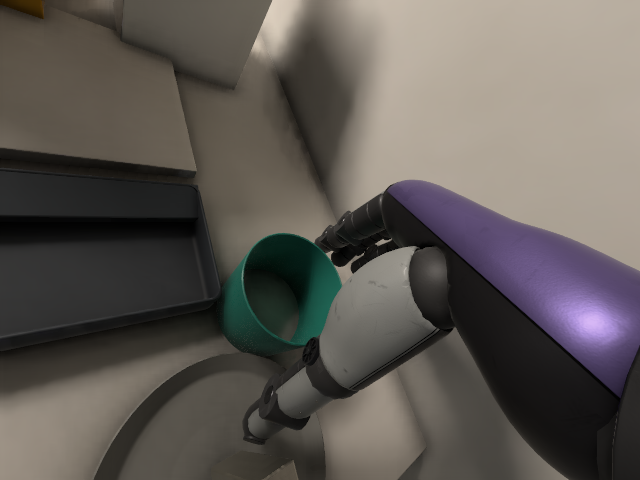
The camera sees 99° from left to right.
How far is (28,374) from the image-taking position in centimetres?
18.7

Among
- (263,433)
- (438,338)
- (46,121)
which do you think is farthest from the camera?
(46,121)

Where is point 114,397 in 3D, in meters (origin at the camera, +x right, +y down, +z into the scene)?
(-0.156, 0.120, 0.207)

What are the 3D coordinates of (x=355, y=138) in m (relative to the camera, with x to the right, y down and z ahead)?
(0.056, -0.159, 0.425)

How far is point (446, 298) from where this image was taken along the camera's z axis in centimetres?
11.5

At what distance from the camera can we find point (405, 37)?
355 millimetres

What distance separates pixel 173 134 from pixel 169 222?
0.392 feet

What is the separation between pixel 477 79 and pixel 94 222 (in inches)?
16.20

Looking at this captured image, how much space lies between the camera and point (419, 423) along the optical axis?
36.3cm

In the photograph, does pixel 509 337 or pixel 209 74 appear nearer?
pixel 509 337

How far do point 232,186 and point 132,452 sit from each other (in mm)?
284

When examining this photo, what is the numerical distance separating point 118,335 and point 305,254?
18.1 centimetres

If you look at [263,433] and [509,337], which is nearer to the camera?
[509,337]

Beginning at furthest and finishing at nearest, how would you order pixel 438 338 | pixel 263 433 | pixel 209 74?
pixel 209 74 → pixel 263 433 → pixel 438 338

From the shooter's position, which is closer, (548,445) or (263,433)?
(548,445)

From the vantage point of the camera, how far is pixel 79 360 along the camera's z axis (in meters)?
0.205

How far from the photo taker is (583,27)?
0.231 m

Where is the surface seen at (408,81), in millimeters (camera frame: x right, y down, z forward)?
(115, -206, 354)

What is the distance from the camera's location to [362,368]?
0.140 meters

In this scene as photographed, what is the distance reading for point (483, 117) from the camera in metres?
0.291

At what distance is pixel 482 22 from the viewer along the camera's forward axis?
0.288 meters

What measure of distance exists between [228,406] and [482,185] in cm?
33.3

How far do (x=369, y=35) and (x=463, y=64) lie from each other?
0.165m
